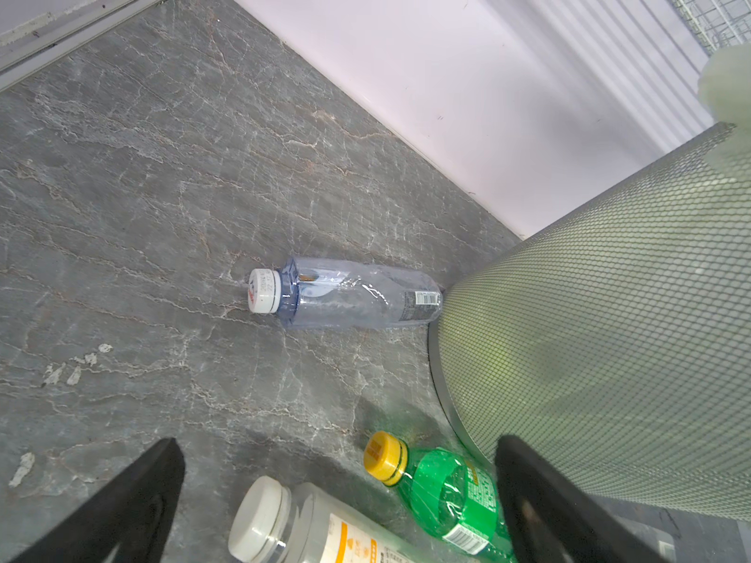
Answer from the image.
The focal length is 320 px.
If a tool sits on the right side of the yellow cap located at (387,450) in the camera's view and pushes it sideways, will the yellow cap located at (387,450) move away from the gripper?
[1] no [2] yes
-> 1
In OpenGL-style texture coordinates with v = 0 at the bottom of the image, which has the greater v, the yellow cap located at (387,450) or the white-capped bottle located at (321,292)?
[1] the yellow cap [2] the white-capped bottle
-> 2
If the gripper moved sideways into the green yellow-capped bottle located at (446,489), which side of the gripper, left or right, would trail behind the contact, as the camera sees it?
[1] left [2] right
-> 1
Taking horizontal pixel position as a number rising toward the right, does the green yellow-capped bottle located at (446,489) score lower than the white-capped bottle located at (321,292)?
[1] yes [2] no
-> 2
